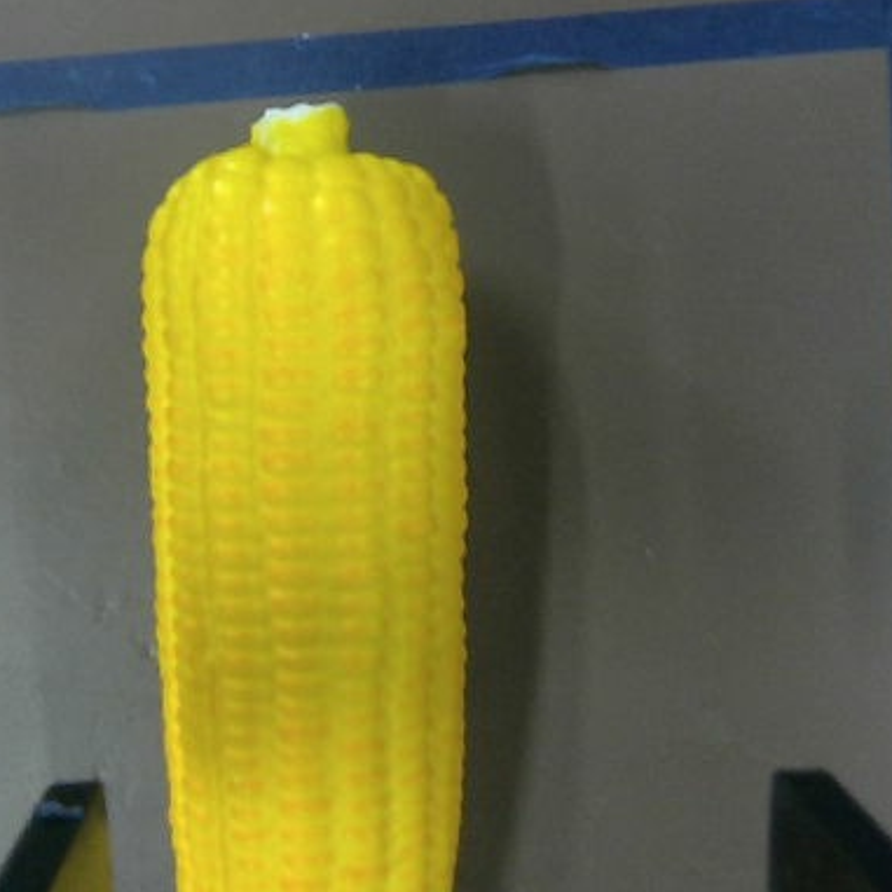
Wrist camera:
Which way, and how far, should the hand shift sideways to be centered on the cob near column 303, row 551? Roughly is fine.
Left by 2 cm.
